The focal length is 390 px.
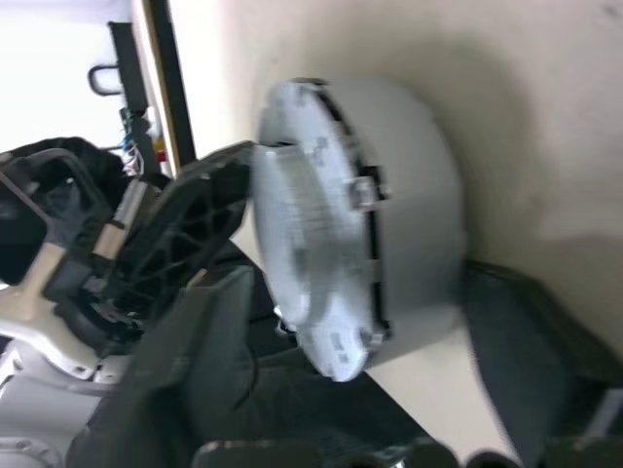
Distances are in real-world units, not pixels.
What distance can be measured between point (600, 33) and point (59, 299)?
177 millimetres

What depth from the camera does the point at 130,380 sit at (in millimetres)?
62

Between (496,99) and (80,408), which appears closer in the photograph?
(496,99)

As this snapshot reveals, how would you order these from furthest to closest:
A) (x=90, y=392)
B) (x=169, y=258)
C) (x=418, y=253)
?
(x=90, y=392) > (x=169, y=258) > (x=418, y=253)

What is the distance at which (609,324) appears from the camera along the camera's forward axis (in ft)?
0.246

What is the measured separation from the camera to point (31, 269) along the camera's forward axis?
0.481 ft

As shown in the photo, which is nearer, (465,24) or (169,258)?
(465,24)

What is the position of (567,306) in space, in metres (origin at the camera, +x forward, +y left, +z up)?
(0.081, -0.056, -0.015)

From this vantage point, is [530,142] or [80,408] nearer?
[530,142]

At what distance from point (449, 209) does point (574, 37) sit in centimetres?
3.9

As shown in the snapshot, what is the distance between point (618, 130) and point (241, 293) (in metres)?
0.085

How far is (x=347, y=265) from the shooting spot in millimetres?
91

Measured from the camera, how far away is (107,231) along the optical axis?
5.72 inches

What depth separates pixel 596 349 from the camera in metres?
0.064

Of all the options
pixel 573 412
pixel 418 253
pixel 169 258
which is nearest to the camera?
pixel 573 412

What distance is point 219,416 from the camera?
0.077 m

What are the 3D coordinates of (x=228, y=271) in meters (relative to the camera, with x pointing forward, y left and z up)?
(0.096, 0.019, -0.009)

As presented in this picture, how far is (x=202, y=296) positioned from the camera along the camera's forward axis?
78 millimetres

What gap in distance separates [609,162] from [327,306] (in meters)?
0.070

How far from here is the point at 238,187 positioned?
0.428ft

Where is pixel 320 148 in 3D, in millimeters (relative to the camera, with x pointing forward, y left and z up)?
(91, -4, 20)

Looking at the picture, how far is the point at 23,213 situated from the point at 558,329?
17.4 centimetres

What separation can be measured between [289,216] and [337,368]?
0.152 feet
